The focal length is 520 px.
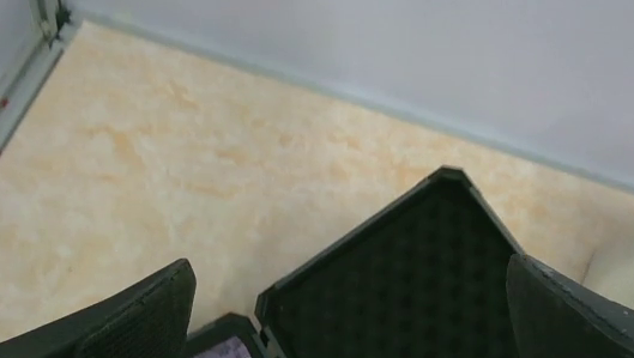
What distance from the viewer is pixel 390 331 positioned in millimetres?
417

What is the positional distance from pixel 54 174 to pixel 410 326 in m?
0.369

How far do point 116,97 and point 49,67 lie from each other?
0.086 metres

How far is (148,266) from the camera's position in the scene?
1.615 feet

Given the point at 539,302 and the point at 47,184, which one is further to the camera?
the point at 47,184

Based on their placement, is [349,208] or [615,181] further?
[615,181]

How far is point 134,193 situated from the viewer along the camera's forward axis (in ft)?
1.745

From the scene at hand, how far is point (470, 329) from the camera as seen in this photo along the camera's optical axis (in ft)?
1.303

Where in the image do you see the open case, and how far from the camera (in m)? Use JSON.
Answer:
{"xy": [400, 309], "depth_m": 0.418}

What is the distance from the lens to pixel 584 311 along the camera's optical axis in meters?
0.100

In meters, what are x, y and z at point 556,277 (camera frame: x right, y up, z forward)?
(0.060, -0.024, 0.124)

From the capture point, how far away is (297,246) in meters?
0.547

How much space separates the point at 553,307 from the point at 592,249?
63.8 centimetres

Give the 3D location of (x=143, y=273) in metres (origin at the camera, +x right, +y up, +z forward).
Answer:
(-0.160, -0.088, 0.488)

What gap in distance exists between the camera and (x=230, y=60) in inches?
26.78

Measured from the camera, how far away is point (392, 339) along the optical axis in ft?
1.362

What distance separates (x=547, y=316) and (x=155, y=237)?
451 mm

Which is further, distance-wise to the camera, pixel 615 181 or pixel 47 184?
pixel 615 181
